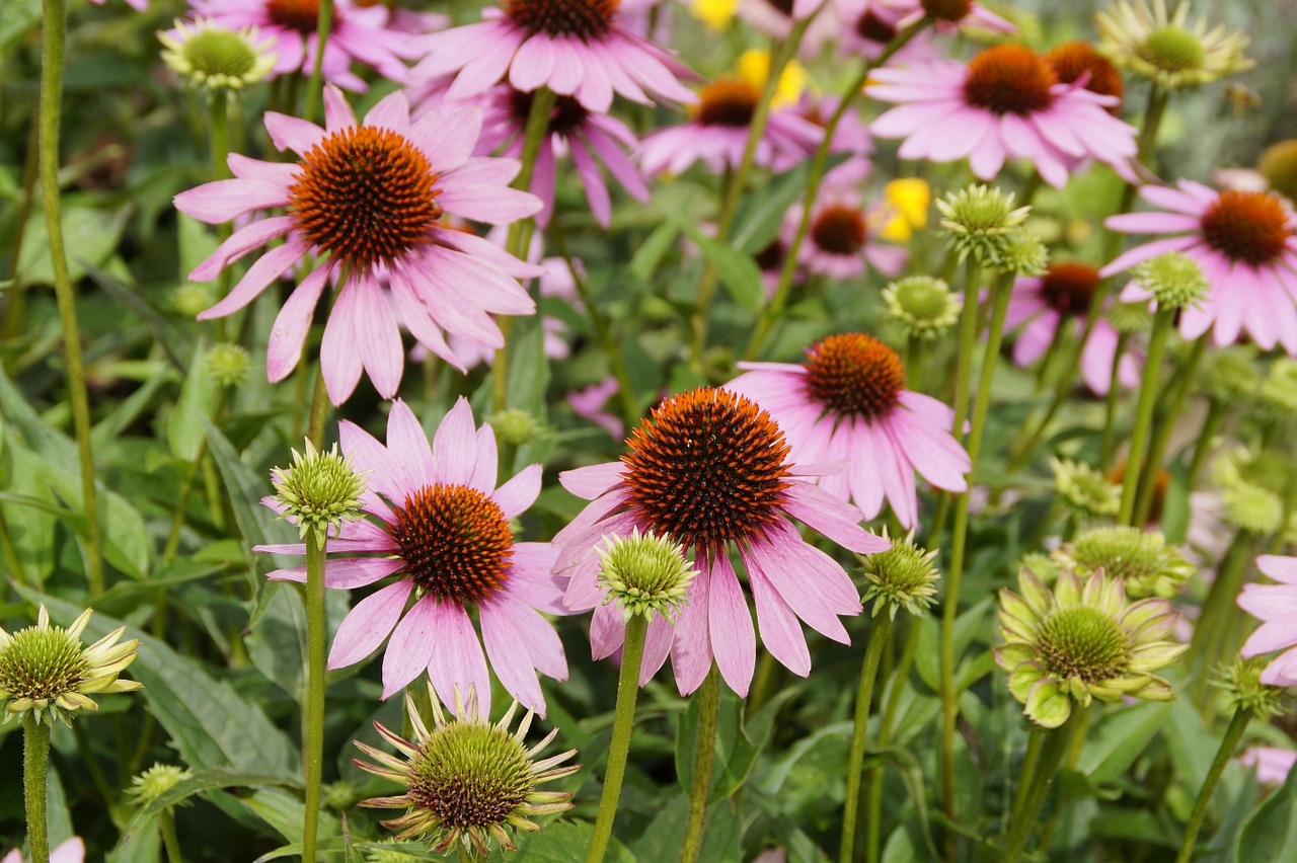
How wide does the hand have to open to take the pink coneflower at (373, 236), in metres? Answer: It's about 0.092 m across.
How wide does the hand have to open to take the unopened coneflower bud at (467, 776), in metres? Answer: It's about 0.044 m across.
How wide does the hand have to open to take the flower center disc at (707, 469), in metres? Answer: It's about 0.037 m across.
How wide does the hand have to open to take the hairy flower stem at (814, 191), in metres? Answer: It's about 0.004 m across.
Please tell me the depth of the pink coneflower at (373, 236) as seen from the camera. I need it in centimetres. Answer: Approximately 44.0 cm.
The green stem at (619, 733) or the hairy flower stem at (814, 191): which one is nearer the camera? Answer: The green stem is closest.
